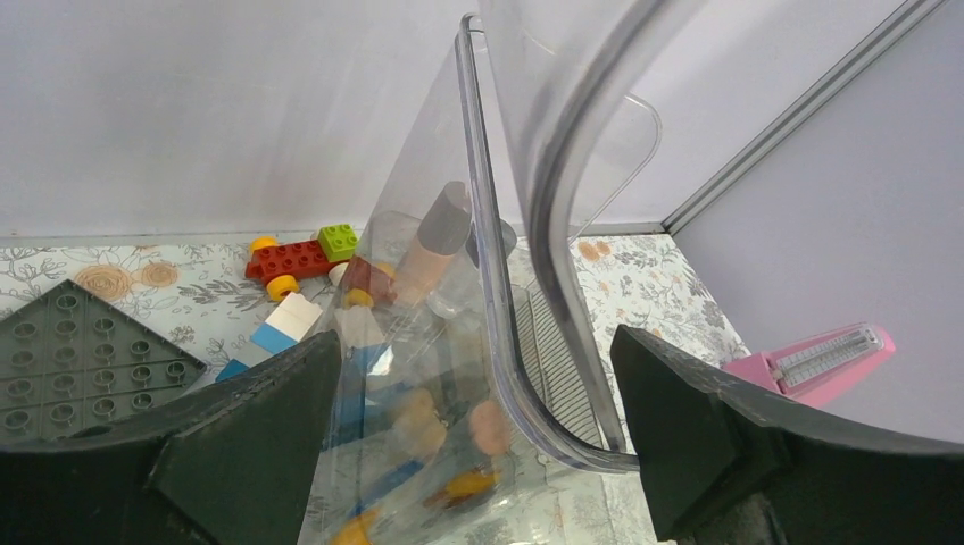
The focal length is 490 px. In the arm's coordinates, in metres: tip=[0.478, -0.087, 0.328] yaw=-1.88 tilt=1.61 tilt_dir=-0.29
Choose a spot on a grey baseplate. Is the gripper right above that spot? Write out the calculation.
Grey baseplate: pixel (80, 353)
Where the gripper would land: below the picture
Error right in the picture ≈ -0.186 m
Error up in the picture ≈ 0.114 m
Picture right, in the arm's axes = (cos(yaw), sin(yaw)) = (cos(-1.88), sin(-1.88)) = (-0.304, -0.953)
Picture up, in the arm's axes = (-sin(yaw), cos(yaw)) = (0.953, -0.304)
Move = error right × picture right + error up × picture up = -0.186 × (-0.304, -0.953) + 0.114 × (0.953, -0.304) = (0.165, 0.143) m
New position = tip + move = (0.478, -0.087) + (0.165, 0.143) = (0.643, 0.056) m
Length of the move = √(0.165² + 0.143²) = 0.218 m
Lined up (within 0.02 m)? 0.218 ≥ 0.02, so no
